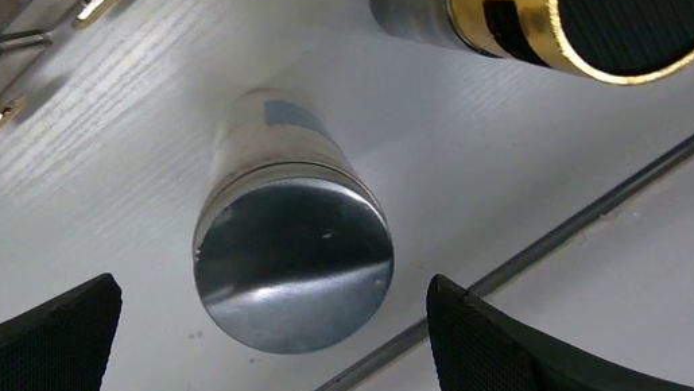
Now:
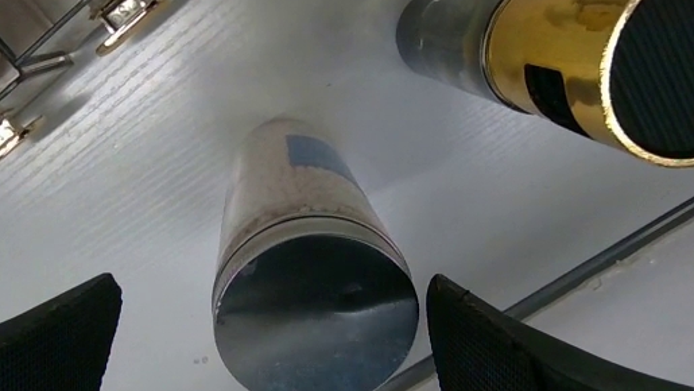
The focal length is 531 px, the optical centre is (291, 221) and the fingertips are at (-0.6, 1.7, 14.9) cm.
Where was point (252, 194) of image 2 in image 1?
[229, 153]
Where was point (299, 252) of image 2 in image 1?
[274, 198]
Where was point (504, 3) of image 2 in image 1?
out of view
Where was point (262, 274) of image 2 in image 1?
[238, 221]
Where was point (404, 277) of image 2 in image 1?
[379, 220]
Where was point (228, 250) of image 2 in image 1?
[206, 202]
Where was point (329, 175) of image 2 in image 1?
[305, 132]
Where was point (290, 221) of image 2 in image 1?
[263, 169]
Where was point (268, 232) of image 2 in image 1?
[242, 180]
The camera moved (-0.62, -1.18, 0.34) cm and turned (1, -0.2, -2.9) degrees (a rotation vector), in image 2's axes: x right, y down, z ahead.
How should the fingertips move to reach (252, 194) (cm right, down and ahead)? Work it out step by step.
Match in image 1: (229, 153)
Lens distortion: small
Corrected for the turn = (229, 153) rotated by (-1, 0.2, 2.9) degrees = (234, 159)
Disparity in y = 159 - 194 = -35 px
Pixels from centre = 159 - 221 = -62 px
Depth = (focal length * move down - pixels from centre * move ahead) / disparity = (531 * (-1.18) - (-62) * 0.34) / (-35) = (-626.58 - (-21.08)) / (-35) = -605.5 / (-35) = 17.3 cm
Right of the camera = (x - centre x) * depth / focal length = (252 - 291) * 17.3 / 531 = -1.3 cm
Down from the camera = (y - centre y) * depth / focal length = (194 - 221) * 17.3 / 531 = -0.9 cm
Offset = (right, down, depth) - fingertips = (-1.3, -0.9, 17.3) - (-0.6, 1.7, 14.9) = (-0.7, -2.6, 2.4) cm
Between the fingers? no
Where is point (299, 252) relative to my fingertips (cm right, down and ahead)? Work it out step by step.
Match in image 1: (274, 198)
Lens distortion: small
Corrected for the turn = (274, 198) rotated by (-1, 0.2, 2.9) degrees = (277, 206)
Disparity in y = 206 - 252 = -46 px
Pixels from centre = 206 - 221 = -15 px
Depth = (focal length * move down - pixels from centre * move ahead) / disparity = (531 * (-1.18) - (-15) * 0.34) / (-46) = (-626.58 - (-5.1)) / (-46) = -621.48 / (-46) = 13.5 cm
Right of the camera = (x - centre x) * depth / focal length = (299 - 291) * 13.5 / 531 = 0.2 cm
Down from the camera = (y - centre y) * depth / focal length = (252 - 221) * 13.5 / 531 = 0.8 cm
Offset = (right, down, depth) - fingertips = (0.2, 0.8, 13.5) - (-0.6, 1.7, 14.9) = (0.8, -0.9, -1.4) cm
Between the fingers? maybe
